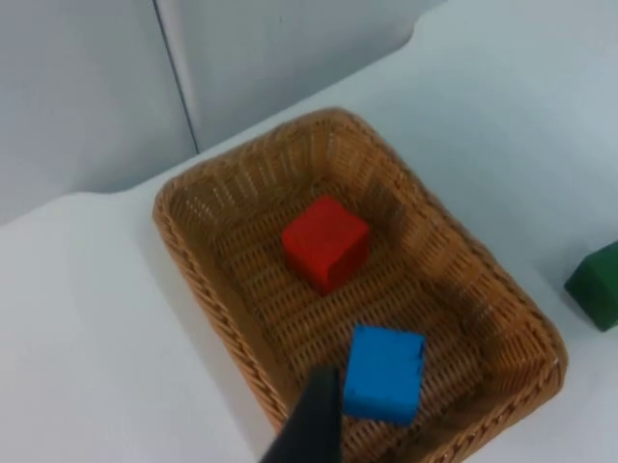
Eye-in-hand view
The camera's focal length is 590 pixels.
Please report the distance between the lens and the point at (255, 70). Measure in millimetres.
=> 583 mm
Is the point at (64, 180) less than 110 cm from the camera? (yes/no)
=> yes
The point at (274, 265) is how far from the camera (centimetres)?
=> 50.0 cm
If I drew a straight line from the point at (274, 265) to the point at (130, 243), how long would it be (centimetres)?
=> 13.3 cm
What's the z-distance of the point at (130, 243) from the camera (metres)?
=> 0.526 m
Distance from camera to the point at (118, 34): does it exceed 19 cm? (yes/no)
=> yes
